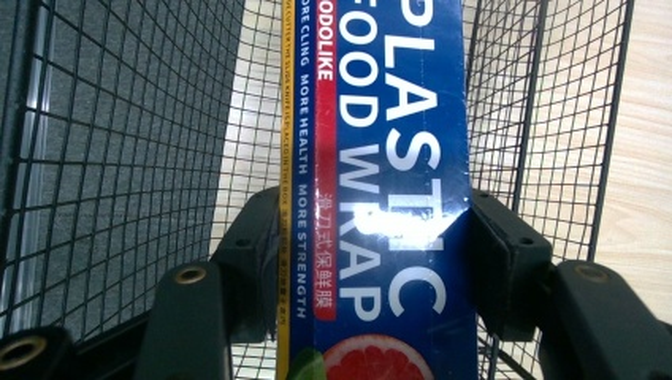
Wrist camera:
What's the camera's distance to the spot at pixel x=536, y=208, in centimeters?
32.8 cm.
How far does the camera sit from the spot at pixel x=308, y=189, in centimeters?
8.2 cm.
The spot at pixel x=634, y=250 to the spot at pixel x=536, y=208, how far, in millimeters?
118 mm.
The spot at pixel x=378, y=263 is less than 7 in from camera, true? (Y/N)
Y.
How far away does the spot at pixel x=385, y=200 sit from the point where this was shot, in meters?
0.084 m.
